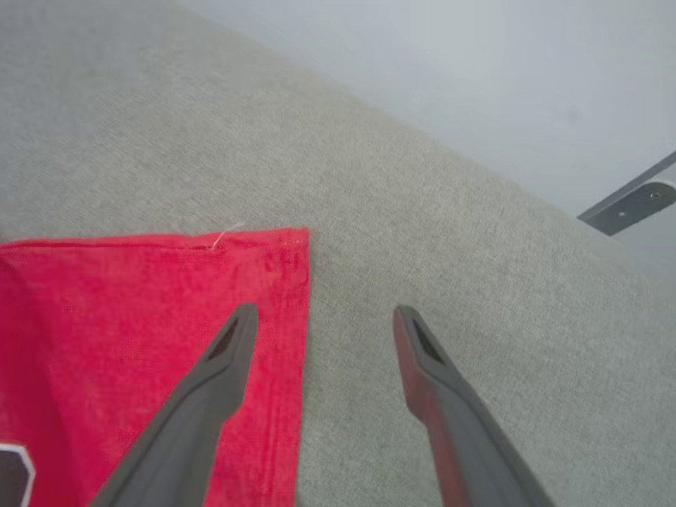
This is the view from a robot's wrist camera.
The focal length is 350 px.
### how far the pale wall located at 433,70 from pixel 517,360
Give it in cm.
34.8 centimeters

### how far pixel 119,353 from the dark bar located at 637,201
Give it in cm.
65.5 centimeters

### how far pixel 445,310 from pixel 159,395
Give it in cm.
18.2 centimeters

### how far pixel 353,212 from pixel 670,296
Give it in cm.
26.3 centimeters

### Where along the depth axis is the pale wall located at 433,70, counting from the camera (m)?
0.422 meters

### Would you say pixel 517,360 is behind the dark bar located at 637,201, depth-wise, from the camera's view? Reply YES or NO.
NO

